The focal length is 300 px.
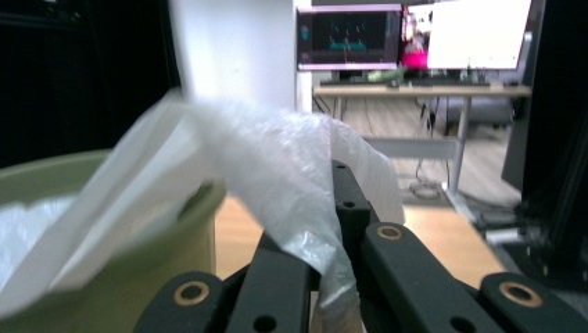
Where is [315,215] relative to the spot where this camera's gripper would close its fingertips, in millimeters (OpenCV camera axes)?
(-3, 6, -38)

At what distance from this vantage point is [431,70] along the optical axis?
171.6 centimetres

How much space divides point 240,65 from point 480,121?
2.64m

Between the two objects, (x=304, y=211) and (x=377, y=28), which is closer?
(x=304, y=211)

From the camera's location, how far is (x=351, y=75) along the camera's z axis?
1.87m

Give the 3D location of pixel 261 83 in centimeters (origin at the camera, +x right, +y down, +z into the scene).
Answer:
(-19.5, -50.2, 184.8)

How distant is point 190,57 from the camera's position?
1.82 meters

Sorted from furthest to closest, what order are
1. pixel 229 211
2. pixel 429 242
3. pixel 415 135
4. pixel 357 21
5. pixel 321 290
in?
pixel 415 135, pixel 357 21, pixel 229 211, pixel 429 242, pixel 321 290

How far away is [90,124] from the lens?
1402mm

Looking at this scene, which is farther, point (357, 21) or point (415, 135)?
point (415, 135)

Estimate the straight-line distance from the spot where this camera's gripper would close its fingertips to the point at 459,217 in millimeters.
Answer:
542

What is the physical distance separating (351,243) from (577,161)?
4.878ft

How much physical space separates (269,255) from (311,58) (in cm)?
188.1

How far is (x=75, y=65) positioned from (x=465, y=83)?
72.80 inches

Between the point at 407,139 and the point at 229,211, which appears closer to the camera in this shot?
the point at 229,211

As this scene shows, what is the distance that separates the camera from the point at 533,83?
4.260ft

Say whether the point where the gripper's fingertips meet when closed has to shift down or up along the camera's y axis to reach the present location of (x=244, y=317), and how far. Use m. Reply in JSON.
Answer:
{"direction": "down", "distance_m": 0.017}

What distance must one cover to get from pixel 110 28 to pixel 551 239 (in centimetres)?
214.3

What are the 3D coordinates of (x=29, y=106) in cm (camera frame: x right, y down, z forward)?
(-101.4, -23.0, 115.3)

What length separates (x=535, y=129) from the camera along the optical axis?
1.37 meters

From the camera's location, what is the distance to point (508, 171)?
1810 millimetres

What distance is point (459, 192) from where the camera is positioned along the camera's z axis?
202.6cm

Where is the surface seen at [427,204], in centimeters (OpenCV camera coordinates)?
(83.7, 24.1, 187.2)

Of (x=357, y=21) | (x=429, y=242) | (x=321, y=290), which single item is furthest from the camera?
(x=357, y=21)

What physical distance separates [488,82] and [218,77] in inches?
58.61

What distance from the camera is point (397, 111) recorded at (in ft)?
14.88

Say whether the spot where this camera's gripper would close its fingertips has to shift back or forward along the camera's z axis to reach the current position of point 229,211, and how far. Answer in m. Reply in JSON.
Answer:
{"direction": "forward", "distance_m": 0.485}
